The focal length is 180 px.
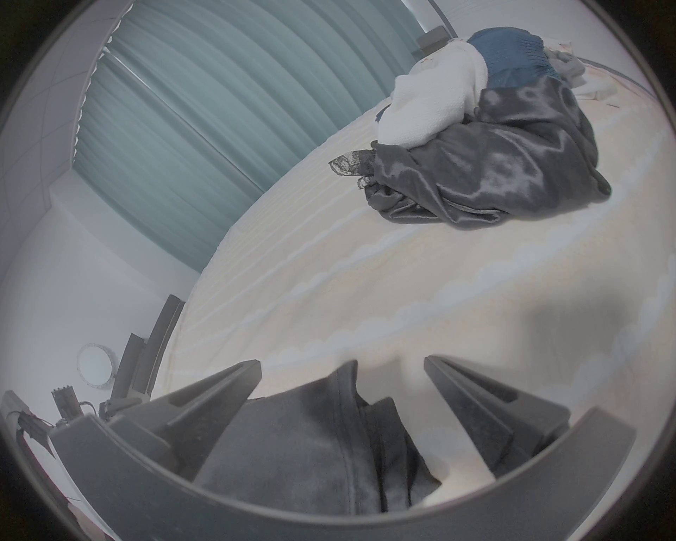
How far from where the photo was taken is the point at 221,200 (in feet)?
4.760

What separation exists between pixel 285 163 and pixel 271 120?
1.114ft

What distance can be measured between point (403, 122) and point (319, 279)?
187 mm

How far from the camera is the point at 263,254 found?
14.61 inches

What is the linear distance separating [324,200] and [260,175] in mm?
1342

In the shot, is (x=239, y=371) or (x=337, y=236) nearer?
(x=239, y=371)

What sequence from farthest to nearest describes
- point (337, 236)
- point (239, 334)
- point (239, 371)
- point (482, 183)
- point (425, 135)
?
point (239, 334) > point (337, 236) > point (425, 135) > point (482, 183) > point (239, 371)

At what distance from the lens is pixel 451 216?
0.118 meters

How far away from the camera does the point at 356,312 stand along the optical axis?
0.142 meters

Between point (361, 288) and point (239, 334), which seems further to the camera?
point (239, 334)

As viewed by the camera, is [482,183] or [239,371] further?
[482,183]

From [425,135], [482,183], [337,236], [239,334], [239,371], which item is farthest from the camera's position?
[239,334]

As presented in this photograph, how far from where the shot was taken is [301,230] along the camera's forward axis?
0.310 m

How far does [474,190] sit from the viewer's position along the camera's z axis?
10.1 centimetres

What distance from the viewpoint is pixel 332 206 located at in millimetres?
285

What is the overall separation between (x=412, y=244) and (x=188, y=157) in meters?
1.880

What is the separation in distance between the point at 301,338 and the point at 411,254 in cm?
12.3

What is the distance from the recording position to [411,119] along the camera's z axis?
13.8 cm

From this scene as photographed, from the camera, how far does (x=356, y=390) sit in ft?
0.348

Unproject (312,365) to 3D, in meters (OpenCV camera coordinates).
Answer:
(-0.021, 0.078, 0.139)

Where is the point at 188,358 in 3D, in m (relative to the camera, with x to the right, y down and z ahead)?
(-0.394, 0.231, 0.370)

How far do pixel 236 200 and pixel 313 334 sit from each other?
1.736 metres

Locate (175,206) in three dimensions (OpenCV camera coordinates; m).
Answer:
(-1.636, -0.650, 1.410)
